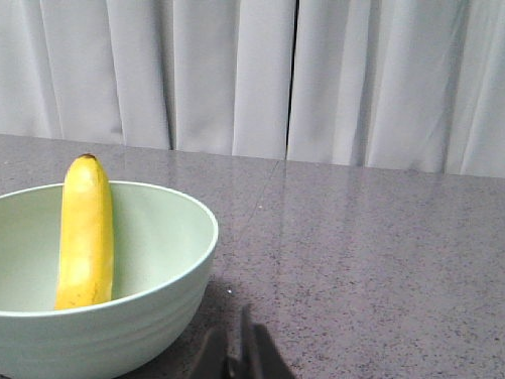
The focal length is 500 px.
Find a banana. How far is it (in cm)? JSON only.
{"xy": [85, 282], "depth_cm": 36.7}
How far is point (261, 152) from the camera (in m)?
0.81
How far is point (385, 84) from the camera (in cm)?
71.3
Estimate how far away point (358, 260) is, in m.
0.51
